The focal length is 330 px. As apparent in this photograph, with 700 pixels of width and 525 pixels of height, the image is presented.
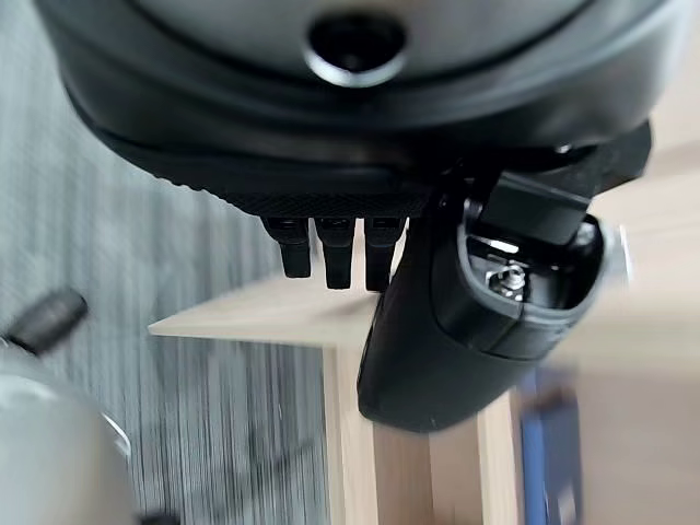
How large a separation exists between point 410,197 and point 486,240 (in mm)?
21

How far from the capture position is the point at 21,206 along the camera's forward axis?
0.530 meters

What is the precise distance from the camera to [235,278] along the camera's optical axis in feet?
2.469

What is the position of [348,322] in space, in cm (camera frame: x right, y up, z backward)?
(-1.0, -2.6, -18.1)

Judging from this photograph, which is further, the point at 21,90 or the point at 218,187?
the point at 21,90

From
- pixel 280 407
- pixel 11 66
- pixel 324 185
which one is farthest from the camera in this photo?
pixel 280 407

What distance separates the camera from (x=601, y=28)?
3.7cm

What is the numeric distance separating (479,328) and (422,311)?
13 millimetres

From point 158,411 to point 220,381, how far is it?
0.121m

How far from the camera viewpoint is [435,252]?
0.067 m

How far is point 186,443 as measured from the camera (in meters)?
0.666

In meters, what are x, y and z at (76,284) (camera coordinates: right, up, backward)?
(-0.495, -0.017, -0.568)

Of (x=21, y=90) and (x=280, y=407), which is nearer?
(x=21, y=90)

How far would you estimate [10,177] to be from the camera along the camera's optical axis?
1.718ft

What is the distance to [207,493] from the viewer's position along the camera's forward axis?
68.7cm

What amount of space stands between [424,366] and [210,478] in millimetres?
806

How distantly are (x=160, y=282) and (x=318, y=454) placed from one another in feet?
1.890

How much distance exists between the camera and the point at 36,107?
551mm

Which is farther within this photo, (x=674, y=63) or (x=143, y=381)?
(x=143, y=381)

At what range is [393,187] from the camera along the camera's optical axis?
6.2cm

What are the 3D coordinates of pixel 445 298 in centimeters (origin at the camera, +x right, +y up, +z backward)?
(1.6, -0.5, -6.7)

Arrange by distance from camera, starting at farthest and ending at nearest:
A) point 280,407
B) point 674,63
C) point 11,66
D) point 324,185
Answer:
point 280,407 > point 11,66 > point 324,185 > point 674,63

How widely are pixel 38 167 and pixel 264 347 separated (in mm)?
521
